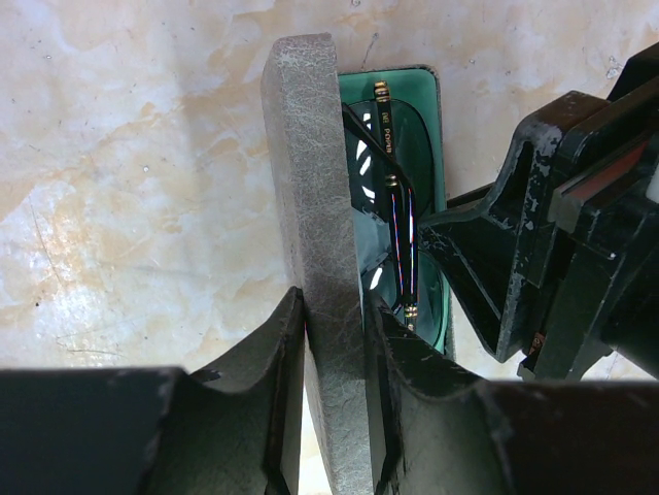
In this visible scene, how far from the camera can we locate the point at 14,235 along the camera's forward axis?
17.5cm

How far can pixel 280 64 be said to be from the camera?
10.9 centimetres

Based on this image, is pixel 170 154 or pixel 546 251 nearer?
pixel 546 251

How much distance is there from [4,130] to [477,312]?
0.21m

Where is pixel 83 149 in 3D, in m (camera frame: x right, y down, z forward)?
(-0.110, -0.043, 0.175)

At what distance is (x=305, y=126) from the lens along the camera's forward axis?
11.3 centimetres

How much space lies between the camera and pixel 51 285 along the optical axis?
0.18m

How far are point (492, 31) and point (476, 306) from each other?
0.14 meters

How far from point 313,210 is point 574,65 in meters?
0.20

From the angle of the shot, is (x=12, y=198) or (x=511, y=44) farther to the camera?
(x=511, y=44)

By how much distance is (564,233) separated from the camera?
10.3 cm

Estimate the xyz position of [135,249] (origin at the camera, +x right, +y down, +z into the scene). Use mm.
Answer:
(-93, 0, 188)

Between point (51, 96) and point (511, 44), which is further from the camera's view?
point (511, 44)

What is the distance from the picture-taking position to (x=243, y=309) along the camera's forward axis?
0.674 ft

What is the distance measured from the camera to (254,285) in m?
0.20

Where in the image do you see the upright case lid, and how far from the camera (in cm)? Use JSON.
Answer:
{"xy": [310, 155], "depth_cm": 11.5}

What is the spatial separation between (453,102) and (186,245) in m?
0.15

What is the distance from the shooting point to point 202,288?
0.651ft
